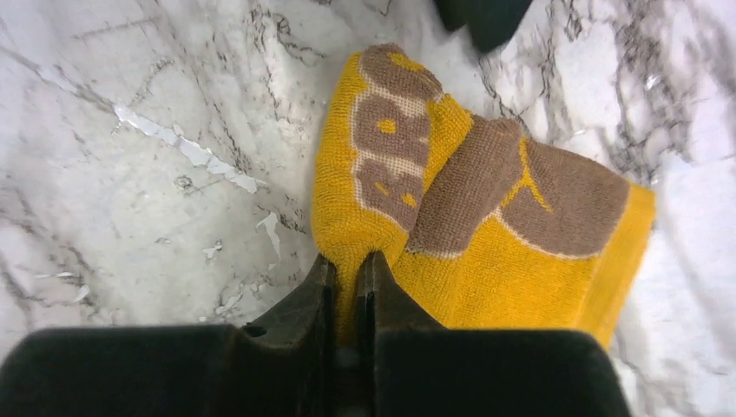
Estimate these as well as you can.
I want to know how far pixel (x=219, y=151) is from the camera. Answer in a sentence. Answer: In camera coordinates, pixel (x=219, y=151) has a depth of 6.2 in.
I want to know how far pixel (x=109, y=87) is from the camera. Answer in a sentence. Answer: In camera coordinates, pixel (x=109, y=87) has a depth of 5.8 in.
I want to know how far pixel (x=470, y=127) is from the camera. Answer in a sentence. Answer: In camera coordinates, pixel (x=470, y=127) has a depth of 6.4 in.
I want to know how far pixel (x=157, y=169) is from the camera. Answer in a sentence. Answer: In camera coordinates, pixel (x=157, y=169) has a depth of 6.0 in.
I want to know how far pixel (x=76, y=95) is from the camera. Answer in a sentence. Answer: In camera coordinates, pixel (x=76, y=95) has a depth of 5.7 in.
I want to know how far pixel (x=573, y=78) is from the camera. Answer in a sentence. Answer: In camera coordinates, pixel (x=573, y=78) has a depth of 7.9 in.
